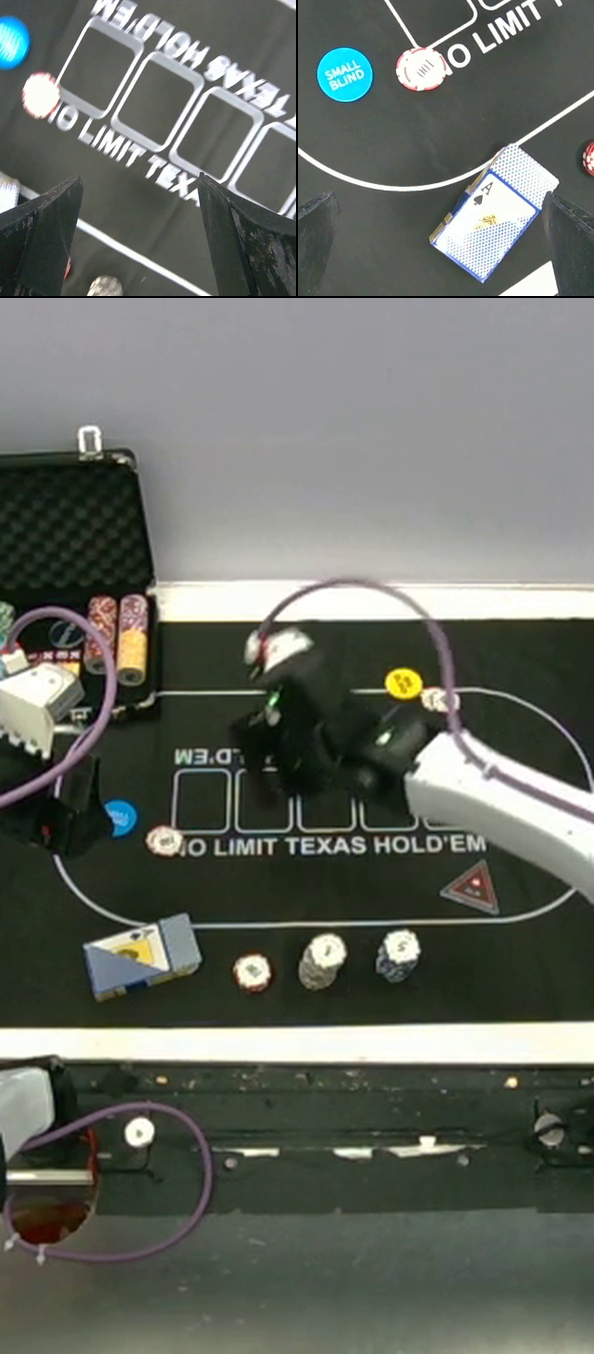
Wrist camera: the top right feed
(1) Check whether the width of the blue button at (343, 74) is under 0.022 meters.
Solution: No.
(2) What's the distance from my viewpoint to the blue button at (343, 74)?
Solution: The depth is 33.8 centimeters.
